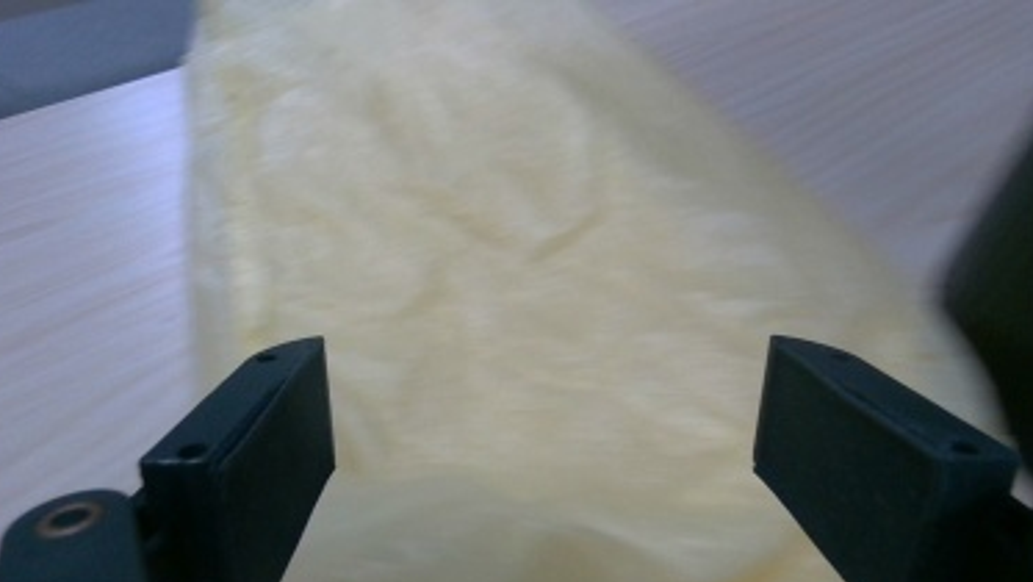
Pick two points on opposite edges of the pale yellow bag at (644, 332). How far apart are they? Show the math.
True size ≈ 27.9 cm
Endpoints: (198, 332), (940, 332)
Size in the image = 940 − 198 = 742 px
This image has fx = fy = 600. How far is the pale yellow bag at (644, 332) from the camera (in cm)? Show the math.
Depth = focal length × true size / size in the image = 600 × 27.9 / 742 = 22.6 cm
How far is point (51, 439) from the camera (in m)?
0.197
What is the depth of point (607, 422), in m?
0.200
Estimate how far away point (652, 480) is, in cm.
18.7
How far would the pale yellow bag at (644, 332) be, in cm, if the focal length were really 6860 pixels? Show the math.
Depth = focal length × true size / size in the image = 6860 × 27.9 / 742 = 257.9 cm
